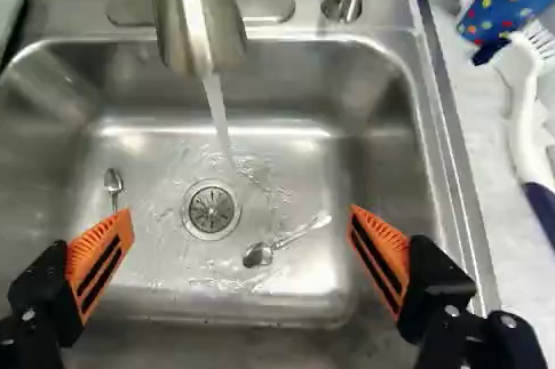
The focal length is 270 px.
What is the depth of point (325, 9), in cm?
37.2
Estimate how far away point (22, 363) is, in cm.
8.8
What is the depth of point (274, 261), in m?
0.467
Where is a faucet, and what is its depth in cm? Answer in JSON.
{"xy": [200, 32], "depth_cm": 14.0}
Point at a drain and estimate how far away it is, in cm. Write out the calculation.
Location: (211, 209)
Edge pixels: (211, 179), (211, 240)
Span in pixels = 240 - 179 = 61 px
Physical span ≈ 11.0 cm
Depth = focal length · physical span / span in pixels = 270 · 11.0 / 61 = 48.7 cm
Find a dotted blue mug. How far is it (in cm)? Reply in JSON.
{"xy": [500, 6], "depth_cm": 29.0}
